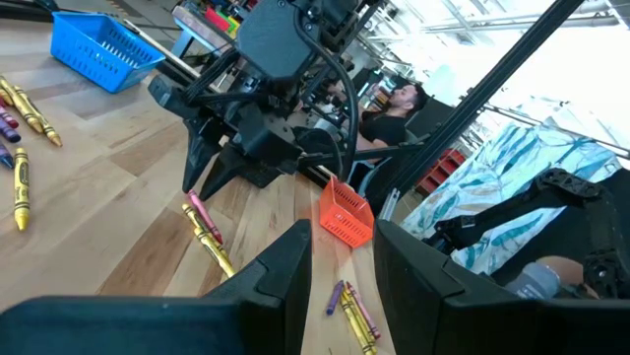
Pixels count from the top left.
If the arms must not cross, with one working from the image's left and the other from its right, which object goes to the left arm, the pink crayon at (355, 294) or the yellow Crayola crayon at (51, 133)?
A) the yellow Crayola crayon B) the pink crayon
A) the yellow Crayola crayon
Always grabbing the rightmost remaining item in view, which of the yellow Crayola crayon at (51, 133) or the pink crayon at (355, 294) gets picked second?
A) the pink crayon B) the yellow Crayola crayon
B) the yellow Crayola crayon
Reading the photo row by row from the top, which of the yellow Crayola crayon at (51, 133) or the pink crayon at (355, 294) would you reach first?
A) the yellow Crayola crayon B) the pink crayon
A) the yellow Crayola crayon
